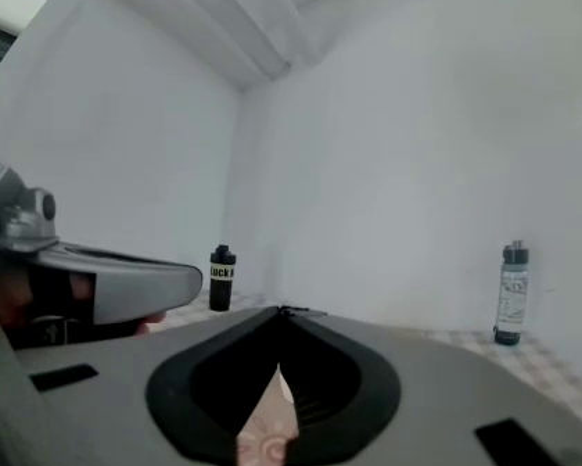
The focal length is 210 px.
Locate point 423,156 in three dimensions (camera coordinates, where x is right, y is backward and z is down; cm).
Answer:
(43.7, -59.1, -23.8)

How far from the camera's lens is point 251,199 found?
0.930 metres

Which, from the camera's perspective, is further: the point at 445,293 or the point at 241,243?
the point at 241,243

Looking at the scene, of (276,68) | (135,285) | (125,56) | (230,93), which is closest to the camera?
(135,285)

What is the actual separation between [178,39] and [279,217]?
1.011 m

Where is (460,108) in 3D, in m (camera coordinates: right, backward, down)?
(0.586, -0.520, -0.394)

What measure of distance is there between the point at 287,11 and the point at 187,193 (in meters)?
0.889

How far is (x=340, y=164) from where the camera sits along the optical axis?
0.734 m

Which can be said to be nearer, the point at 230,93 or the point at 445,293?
the point at 445,293

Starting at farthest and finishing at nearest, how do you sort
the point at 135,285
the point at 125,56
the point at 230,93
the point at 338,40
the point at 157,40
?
the point at 230,93 → the point at 338,40 → the point at 157,40 → the point at 125,56 → the point at 135,285

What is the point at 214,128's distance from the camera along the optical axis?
0.923 meters

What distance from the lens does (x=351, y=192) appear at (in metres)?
0.710

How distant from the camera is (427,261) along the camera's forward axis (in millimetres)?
578

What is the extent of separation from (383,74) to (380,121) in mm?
227

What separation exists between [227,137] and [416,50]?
0.982 meters

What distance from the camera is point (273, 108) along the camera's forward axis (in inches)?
35.99

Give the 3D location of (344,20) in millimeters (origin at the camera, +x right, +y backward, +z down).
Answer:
(303, -739, -1089)

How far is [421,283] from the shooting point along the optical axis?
22.89 inches

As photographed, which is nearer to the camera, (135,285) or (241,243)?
(135,285)

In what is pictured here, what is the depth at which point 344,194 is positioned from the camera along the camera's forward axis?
0.720 m

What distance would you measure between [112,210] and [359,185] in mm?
875

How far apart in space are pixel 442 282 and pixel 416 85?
686mm

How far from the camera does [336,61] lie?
0.758 metres
